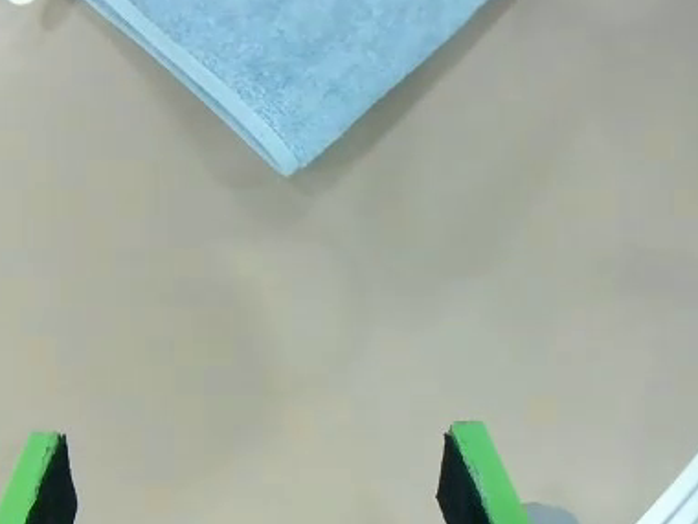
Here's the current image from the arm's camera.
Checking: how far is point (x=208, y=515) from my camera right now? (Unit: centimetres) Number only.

30.6

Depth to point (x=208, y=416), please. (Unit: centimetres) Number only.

30.3

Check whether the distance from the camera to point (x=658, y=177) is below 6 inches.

no

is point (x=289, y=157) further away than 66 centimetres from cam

no

